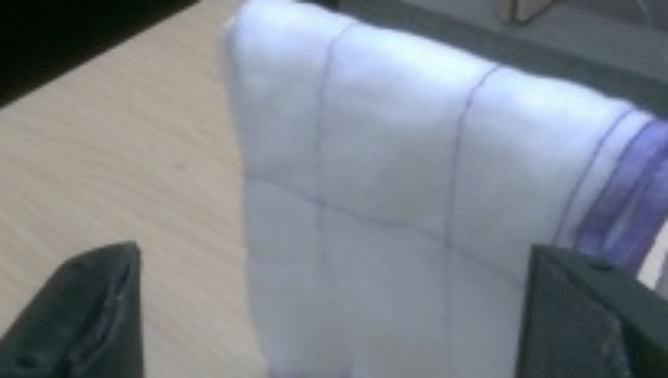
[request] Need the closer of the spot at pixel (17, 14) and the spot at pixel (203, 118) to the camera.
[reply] spot at pixel (203, 118)
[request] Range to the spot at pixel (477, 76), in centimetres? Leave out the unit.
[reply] 17.9
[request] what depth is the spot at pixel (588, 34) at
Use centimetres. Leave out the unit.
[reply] 174.6
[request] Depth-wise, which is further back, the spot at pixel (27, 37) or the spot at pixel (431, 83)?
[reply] spot at pixel (27, 37)
